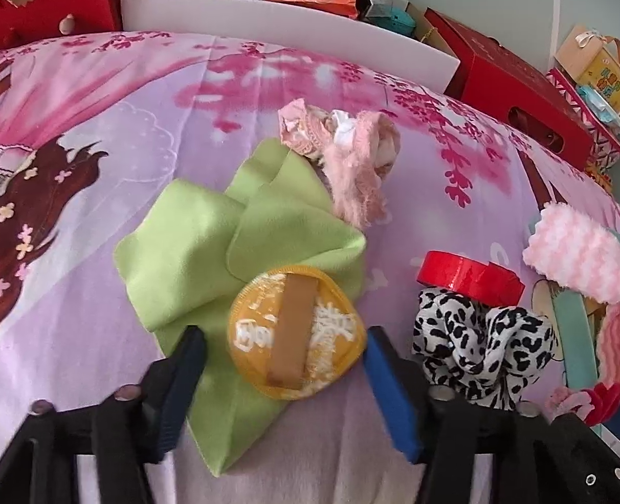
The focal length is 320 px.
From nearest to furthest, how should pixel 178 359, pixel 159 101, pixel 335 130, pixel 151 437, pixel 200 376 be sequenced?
pixel 151 437
pixel 178 359
pixel 200 376
pixel 335 130
pixel 159 101

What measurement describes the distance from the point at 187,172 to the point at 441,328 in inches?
5.83

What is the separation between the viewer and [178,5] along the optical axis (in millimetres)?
248

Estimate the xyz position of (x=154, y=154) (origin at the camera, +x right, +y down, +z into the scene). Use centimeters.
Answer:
(-9.0, -5.8, 16.2)

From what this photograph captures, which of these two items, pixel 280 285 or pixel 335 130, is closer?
pixel 280 285

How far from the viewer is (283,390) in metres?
0.11

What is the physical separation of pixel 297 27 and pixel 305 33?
0.01 m

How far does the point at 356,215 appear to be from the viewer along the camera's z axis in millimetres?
134

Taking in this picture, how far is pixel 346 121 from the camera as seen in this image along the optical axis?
14.7 cm

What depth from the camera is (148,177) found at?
0.503ft

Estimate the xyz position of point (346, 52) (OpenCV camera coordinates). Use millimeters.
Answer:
(44, -219, 297)

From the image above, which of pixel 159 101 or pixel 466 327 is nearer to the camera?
pixel 466 327

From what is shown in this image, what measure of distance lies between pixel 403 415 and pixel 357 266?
73 mm

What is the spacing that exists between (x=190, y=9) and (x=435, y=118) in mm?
286

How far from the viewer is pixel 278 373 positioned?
106 mm

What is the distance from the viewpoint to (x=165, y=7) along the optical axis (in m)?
0.25

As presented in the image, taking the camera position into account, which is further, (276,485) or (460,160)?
(460,160)

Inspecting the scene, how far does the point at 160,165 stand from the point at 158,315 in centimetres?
9.2

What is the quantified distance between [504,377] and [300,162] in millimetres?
152

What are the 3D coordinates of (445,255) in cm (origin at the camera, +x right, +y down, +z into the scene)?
(6.0, 0.2, 13.0)

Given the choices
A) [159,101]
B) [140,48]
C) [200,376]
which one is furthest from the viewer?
[140,48]

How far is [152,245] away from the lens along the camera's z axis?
0.12 m

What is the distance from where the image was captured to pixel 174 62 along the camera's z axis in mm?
218
